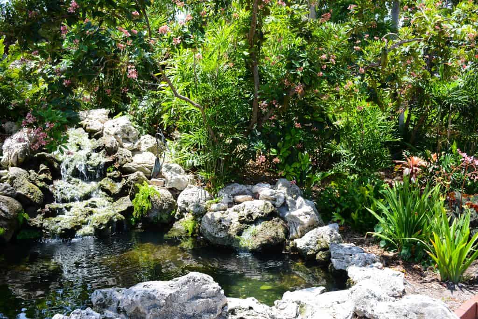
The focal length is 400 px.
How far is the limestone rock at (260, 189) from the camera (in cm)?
687.9
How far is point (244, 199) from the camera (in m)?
6.73
